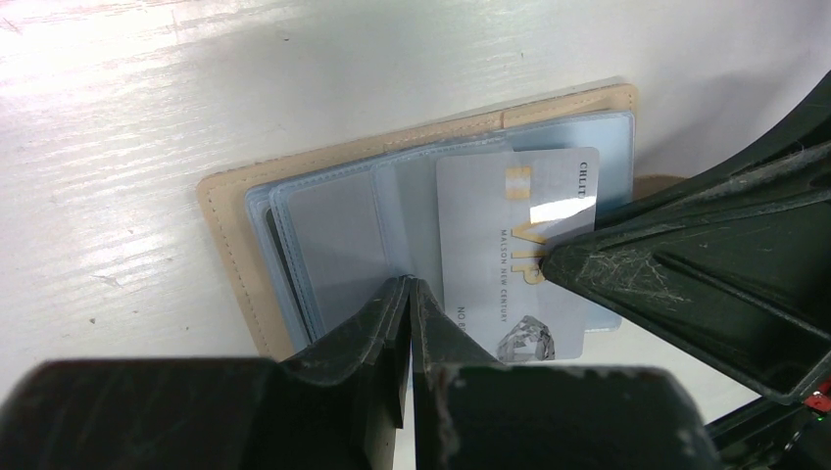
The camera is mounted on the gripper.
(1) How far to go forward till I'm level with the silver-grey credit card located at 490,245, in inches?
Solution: Around 0.5 in.
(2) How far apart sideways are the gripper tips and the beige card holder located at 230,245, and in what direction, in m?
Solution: Left 0.055 m.
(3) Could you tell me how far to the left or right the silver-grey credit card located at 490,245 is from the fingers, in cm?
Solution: Right 2.9 cm.
